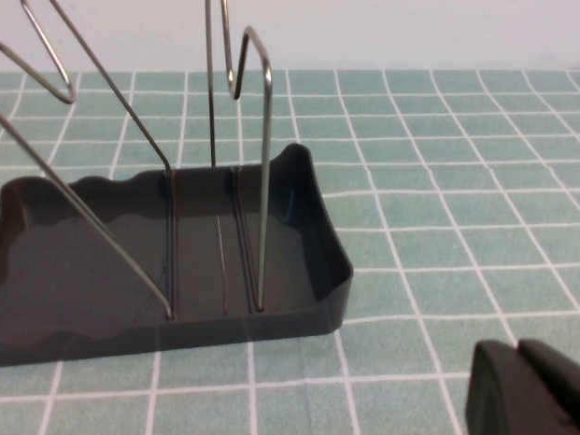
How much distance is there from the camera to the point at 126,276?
1.170ft

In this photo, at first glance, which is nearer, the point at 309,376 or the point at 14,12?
the point at 309,376

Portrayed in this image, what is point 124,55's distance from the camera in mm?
579

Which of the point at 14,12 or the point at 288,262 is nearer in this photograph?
the point at 288,262

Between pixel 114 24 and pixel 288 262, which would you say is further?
pixel 114 24

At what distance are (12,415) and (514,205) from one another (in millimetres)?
356

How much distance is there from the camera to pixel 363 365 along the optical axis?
1.020 feet

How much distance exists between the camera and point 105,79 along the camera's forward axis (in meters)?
0.551

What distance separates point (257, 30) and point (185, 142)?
0.165m

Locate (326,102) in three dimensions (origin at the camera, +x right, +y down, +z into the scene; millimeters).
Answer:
(35, -110, 541)

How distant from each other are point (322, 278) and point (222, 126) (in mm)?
198

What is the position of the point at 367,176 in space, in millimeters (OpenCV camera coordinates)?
(61, -32, 450)

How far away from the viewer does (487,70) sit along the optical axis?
0.612m

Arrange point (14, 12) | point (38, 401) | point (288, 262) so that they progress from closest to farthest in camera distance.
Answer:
point (38, 401)
point (288, 262)
point (14, 12)

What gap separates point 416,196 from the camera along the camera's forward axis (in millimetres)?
433

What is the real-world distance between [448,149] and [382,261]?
0.160 meters

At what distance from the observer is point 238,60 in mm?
584

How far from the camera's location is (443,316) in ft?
1.118

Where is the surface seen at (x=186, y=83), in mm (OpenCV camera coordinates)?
(-101, -130, 555)

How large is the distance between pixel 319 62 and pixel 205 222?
0.911 feet

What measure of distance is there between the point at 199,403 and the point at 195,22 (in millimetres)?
398

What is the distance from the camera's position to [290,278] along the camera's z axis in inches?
14.18

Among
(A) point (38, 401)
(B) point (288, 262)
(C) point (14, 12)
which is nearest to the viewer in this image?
(A) point (38, 401)
